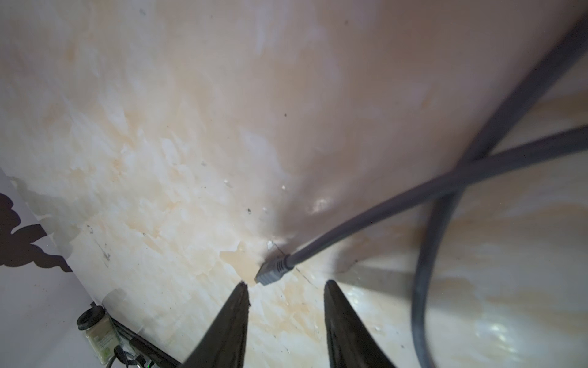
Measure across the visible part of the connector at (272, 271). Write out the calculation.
Actual span ≈ 1.1 cm
Edge pixels: (268, 260), (276, 280)
Span in the image = √((276 − 268)² + (280 − 260)²) = 22 px
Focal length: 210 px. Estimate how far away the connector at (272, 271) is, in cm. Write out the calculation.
Depth = focal length × actual span / span in the image = 210 × 1.1 / 22 = 10.5 cm
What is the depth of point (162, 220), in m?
0.163
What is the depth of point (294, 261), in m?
0.103
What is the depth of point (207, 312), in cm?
19.2
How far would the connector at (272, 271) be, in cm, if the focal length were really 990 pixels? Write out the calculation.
Depth = focal length × actual span / span in the image = 990 × 1.1 / 22 = 49.5 cm
